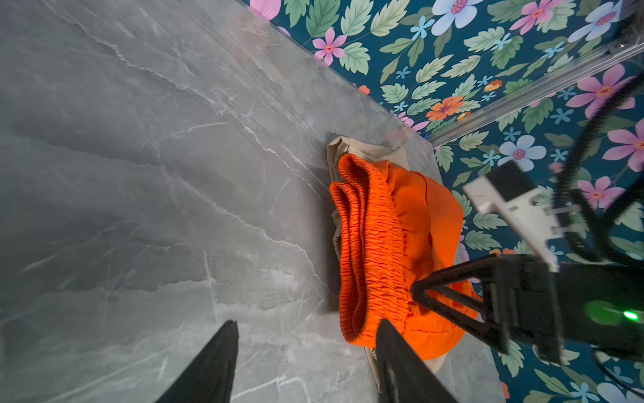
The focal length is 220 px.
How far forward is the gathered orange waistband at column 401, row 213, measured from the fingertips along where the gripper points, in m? 0.154 m
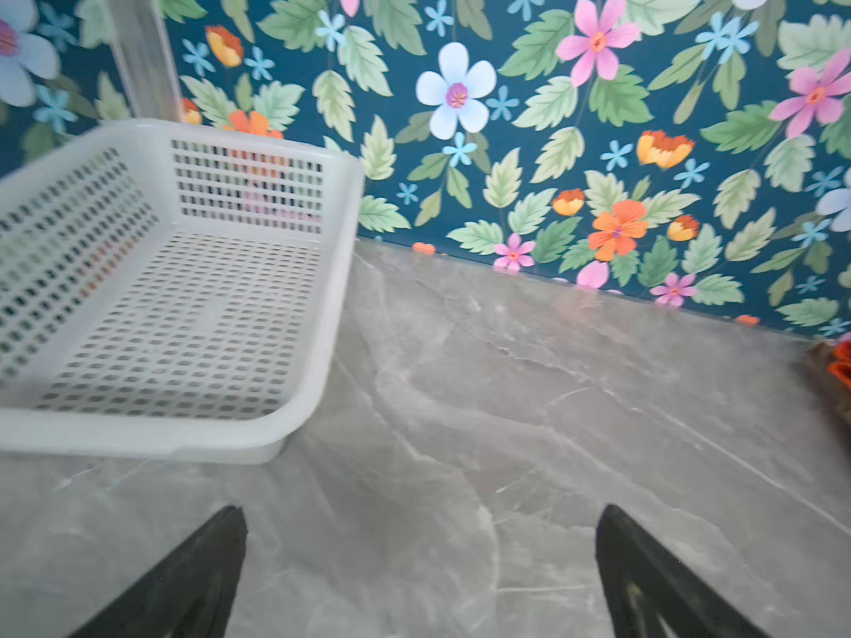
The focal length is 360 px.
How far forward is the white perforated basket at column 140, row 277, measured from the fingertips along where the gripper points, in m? 0.286 m
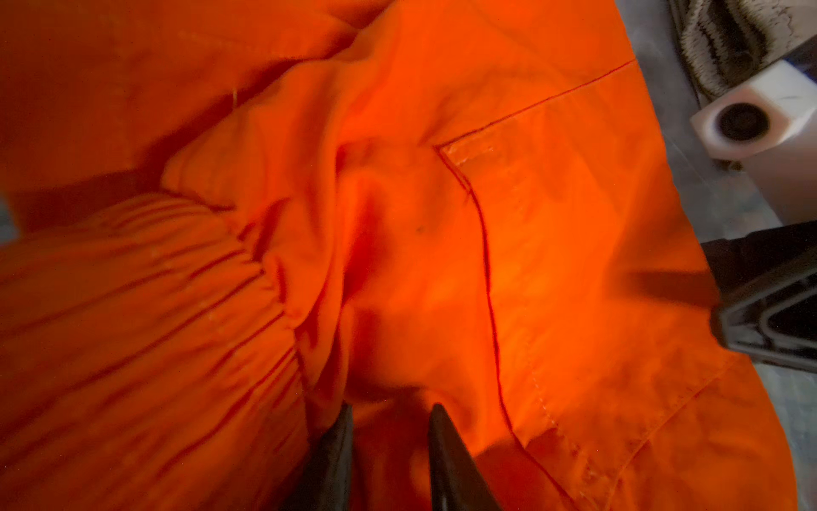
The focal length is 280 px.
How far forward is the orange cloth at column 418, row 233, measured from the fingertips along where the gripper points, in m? 0.031 m
